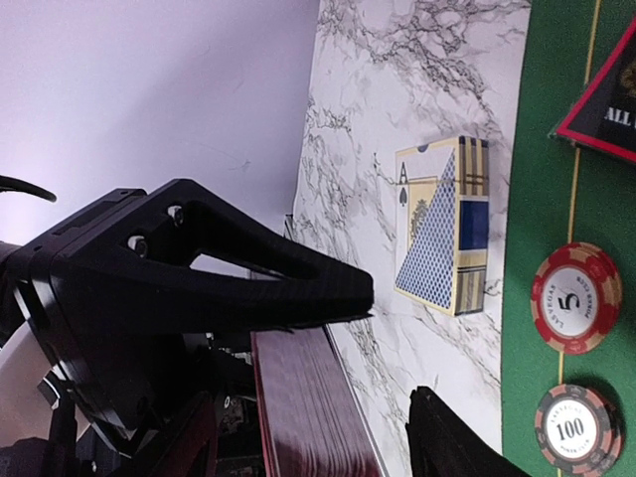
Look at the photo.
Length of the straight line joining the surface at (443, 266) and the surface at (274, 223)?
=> 50.9 centimeters
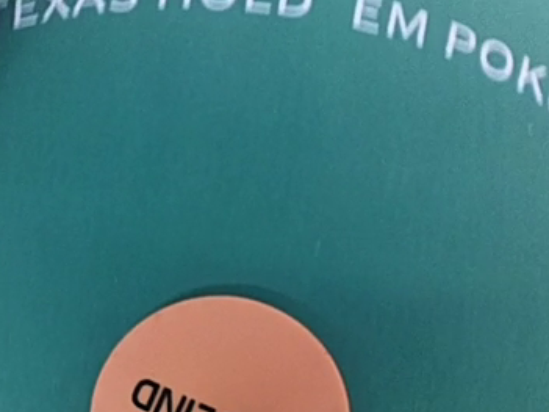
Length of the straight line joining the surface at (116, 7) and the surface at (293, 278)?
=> 8.0 centimeters
